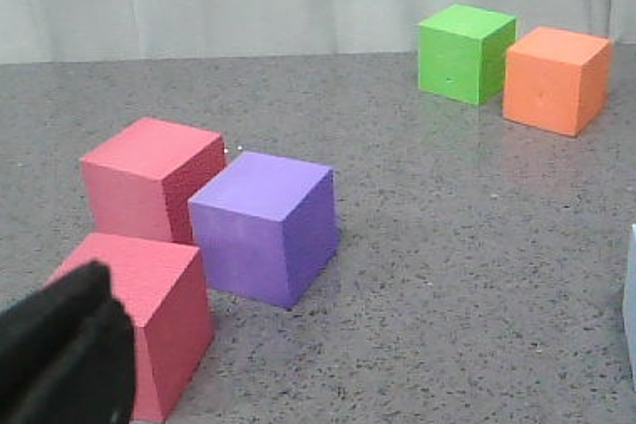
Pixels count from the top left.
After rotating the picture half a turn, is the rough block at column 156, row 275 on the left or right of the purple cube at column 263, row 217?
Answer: right
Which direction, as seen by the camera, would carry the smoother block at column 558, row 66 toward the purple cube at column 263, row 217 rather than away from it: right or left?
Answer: left
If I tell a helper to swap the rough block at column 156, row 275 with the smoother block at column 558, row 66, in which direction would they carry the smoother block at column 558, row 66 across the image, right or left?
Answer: left
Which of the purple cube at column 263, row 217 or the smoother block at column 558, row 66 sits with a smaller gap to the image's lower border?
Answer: the purple cube
